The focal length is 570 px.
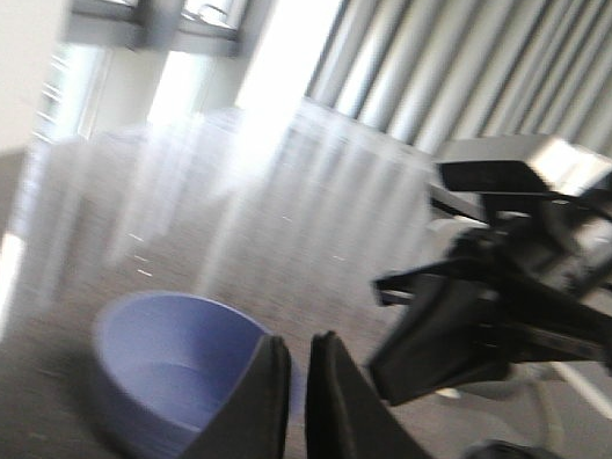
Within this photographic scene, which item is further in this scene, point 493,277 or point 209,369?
point 209,369

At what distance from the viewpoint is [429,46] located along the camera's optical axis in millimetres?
2317

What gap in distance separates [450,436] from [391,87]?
6.489 feet

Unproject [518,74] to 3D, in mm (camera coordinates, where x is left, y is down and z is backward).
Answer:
(-853, -621, -2297)

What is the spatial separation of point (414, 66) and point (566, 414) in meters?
1.84

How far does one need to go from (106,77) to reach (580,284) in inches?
61.15

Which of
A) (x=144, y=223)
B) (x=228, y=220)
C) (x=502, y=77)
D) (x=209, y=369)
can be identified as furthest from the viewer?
(x=502, y=77)

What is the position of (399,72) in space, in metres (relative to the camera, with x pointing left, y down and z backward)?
(-0.387, -0.652, -2.362)

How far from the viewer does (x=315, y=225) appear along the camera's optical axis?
0.99 metres

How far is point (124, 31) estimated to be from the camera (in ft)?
4.96

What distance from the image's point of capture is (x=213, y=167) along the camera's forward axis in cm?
103.4

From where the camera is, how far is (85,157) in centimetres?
82.7

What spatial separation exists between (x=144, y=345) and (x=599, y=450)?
0.56m

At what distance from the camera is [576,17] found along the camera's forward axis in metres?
2.21

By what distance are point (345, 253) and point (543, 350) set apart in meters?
0.63

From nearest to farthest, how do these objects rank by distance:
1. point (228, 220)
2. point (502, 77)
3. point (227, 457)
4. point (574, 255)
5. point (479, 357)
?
point (227, 457), point (479, 357), point (574, 255), point (228, 220), point (502, 77)

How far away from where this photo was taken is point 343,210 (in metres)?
1.14

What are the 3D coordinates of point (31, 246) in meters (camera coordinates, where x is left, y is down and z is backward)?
(0.274, 0.017, -0.574)

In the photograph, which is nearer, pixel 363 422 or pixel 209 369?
pixel 363 422

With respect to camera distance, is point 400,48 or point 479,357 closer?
point 479,357

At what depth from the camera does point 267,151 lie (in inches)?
51.63

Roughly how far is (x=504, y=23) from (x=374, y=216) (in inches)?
57.39

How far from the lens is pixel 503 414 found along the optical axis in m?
0.68
